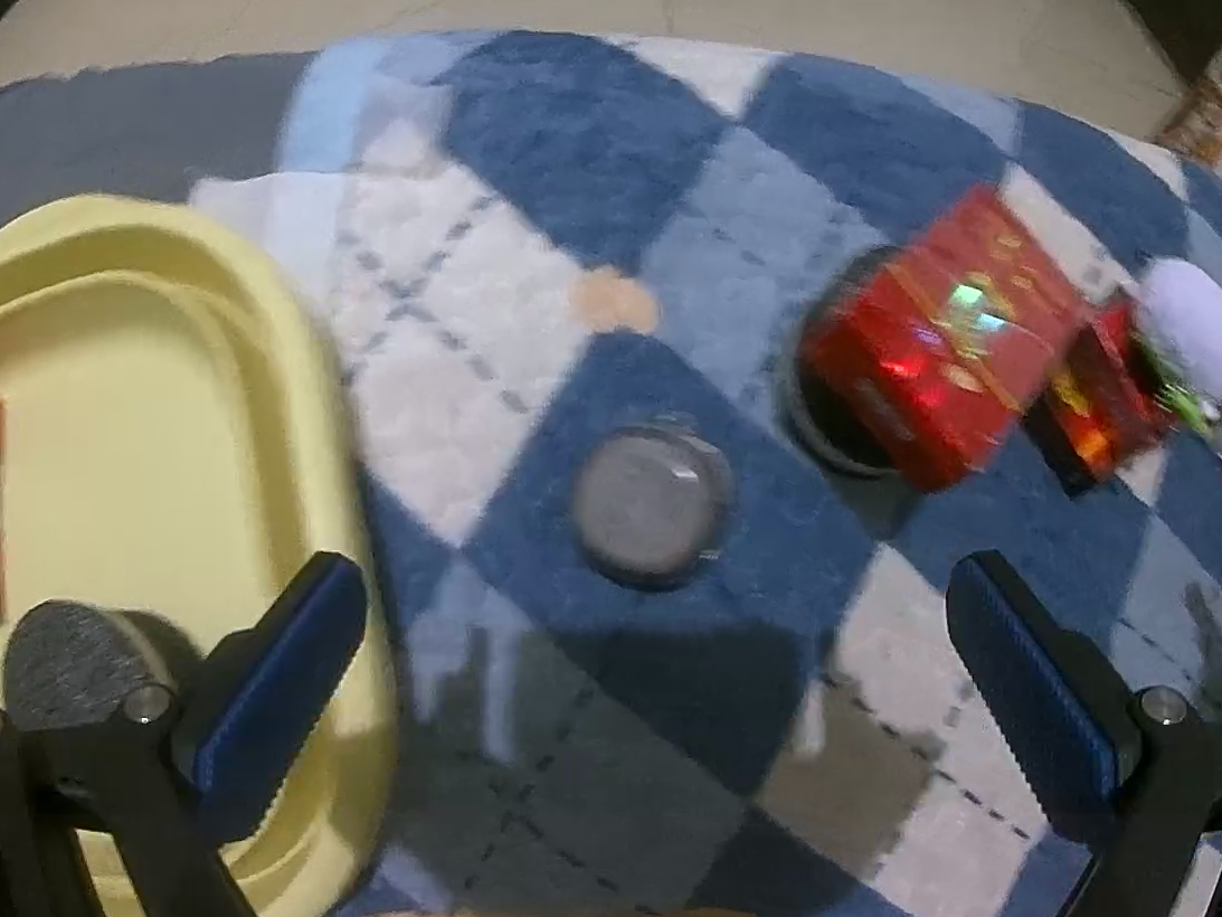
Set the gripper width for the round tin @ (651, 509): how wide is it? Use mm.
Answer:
43 mm
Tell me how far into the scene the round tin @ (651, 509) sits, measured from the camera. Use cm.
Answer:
18.4 cm
